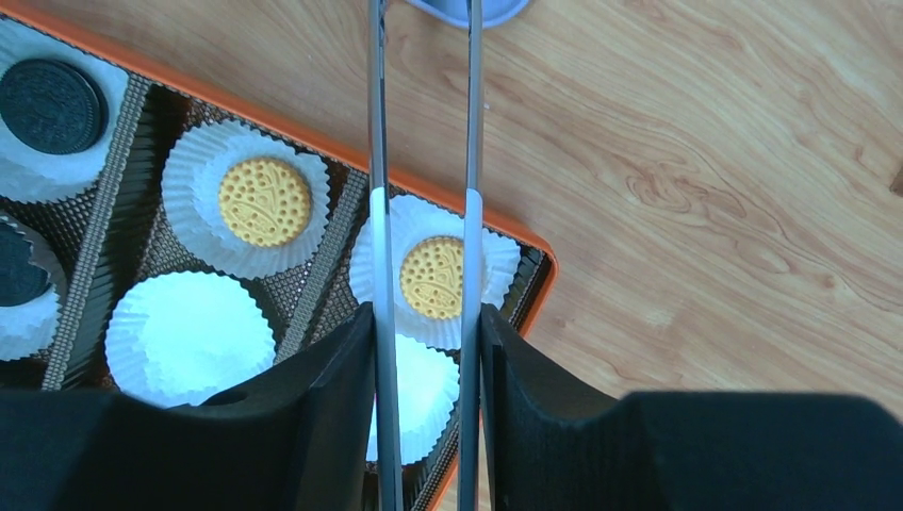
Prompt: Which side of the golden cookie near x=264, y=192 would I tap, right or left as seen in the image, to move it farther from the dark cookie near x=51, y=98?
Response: Left.

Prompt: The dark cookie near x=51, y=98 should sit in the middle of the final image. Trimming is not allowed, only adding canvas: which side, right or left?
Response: Left.

